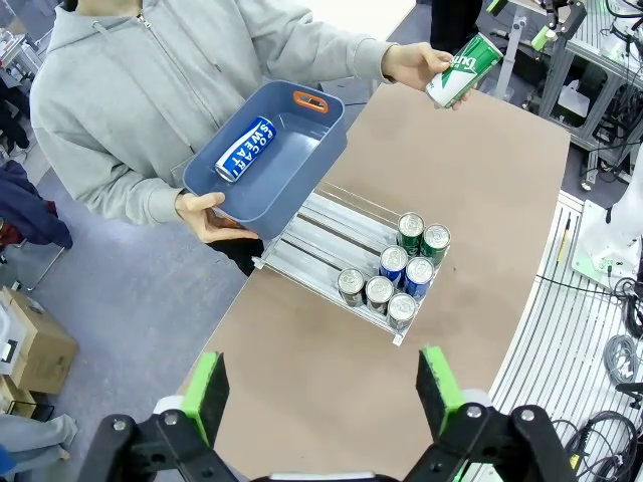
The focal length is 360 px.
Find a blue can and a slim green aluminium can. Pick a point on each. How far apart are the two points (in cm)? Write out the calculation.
Blue can: pixel (231, 166), depth ≈ 63.5 cm
Slim green aluminium can: pixel (478, 55), depth ≈ 44.5 cm
Offset across the image ≈ 41.6 cm
Depth offset = 63.5 - 44.5 = 19.0 cm
Straight-line distance = sqrt(offset across the image^2 + depth offset^2) = sqrt(41.6^2 + 19.0^2) = 45.7 cm
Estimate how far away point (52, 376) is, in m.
1.58
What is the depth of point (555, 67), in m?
1.49
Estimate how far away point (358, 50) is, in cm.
58.7
